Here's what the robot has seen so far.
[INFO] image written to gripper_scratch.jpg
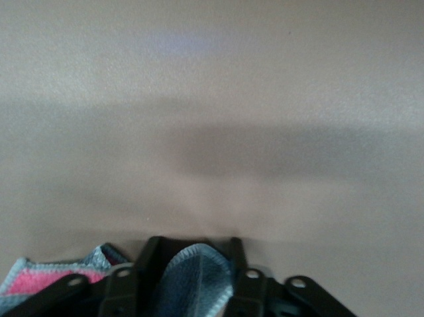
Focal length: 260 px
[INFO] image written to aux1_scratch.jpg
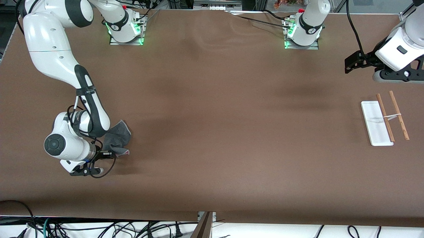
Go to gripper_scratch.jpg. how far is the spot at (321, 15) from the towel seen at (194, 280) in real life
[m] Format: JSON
{"value_m": 0.161}
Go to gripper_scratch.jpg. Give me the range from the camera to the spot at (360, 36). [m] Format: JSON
{"value_m": 0.136}
